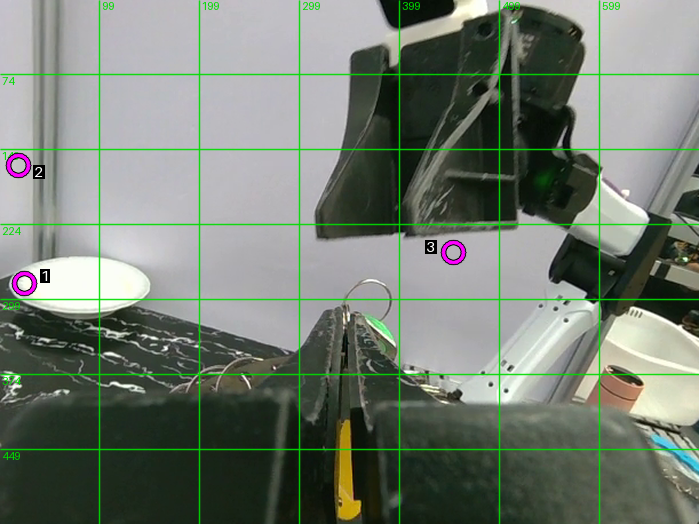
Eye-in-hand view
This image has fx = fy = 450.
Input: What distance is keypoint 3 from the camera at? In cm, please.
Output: 78.2 centimeters
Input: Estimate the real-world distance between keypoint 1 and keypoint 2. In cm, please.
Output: 20.6 centimeters
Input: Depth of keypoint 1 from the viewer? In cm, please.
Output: 73.4 centimeters
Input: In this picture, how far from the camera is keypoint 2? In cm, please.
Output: 76.6 centimeters
